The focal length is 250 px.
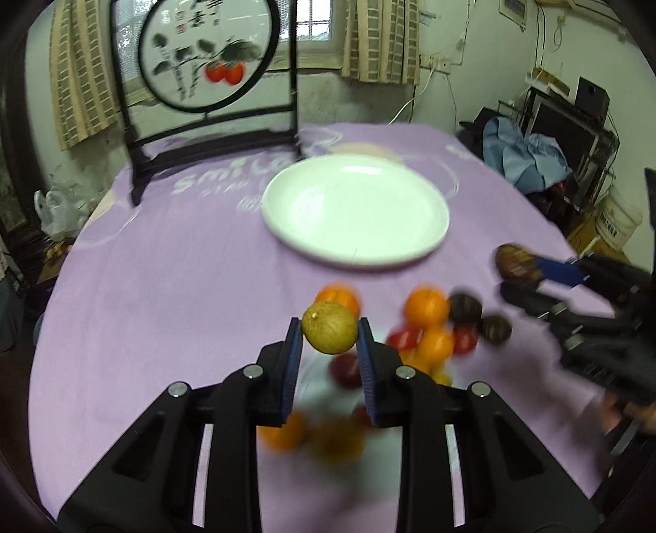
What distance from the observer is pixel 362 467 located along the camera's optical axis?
0.147 meters

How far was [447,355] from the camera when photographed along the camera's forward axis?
0.628ft

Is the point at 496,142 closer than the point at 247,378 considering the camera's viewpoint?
No

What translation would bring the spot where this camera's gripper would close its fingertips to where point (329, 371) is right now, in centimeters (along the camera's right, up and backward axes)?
(0.2, -5.3, -5.5)

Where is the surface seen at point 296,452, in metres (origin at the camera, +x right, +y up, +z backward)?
(-0.025, -0.151, -0.155)

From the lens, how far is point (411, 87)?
0.946 m

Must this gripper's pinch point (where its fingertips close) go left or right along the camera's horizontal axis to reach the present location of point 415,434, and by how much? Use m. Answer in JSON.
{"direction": "right", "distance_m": 0.021}

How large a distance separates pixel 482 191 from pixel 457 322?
0.312m

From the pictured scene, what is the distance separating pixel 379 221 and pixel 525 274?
22.6 cm

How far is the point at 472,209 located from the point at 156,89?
0.630 metres

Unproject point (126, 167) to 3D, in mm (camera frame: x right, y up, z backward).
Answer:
(-530, 245, -473)

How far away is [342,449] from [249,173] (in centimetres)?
42.3

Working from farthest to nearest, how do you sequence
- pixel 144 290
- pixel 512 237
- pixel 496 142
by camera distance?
pixel 496 142 → pixel 512 237 → pixel 144 290

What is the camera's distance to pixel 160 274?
0.864 feet

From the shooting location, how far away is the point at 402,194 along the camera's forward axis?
0.385m

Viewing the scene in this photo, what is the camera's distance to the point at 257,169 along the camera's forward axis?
424mm

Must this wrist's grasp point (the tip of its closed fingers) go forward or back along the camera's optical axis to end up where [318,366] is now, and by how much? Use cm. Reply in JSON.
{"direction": "forward", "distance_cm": 7.9}

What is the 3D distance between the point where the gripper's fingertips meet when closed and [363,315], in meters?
0.121

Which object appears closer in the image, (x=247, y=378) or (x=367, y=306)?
(x=247, y=378)

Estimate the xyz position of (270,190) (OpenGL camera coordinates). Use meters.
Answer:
(-0.079, 0.098, -0.337)

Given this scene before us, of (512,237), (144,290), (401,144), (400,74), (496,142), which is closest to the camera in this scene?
(144,290)

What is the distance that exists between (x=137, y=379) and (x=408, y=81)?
1168 millimetres

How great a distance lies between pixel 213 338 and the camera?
0.218 meters

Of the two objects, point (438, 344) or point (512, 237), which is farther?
point (512, 237)

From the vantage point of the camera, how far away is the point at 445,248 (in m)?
0.313

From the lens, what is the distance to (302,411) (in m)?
0.181

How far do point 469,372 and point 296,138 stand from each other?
45.1 cm
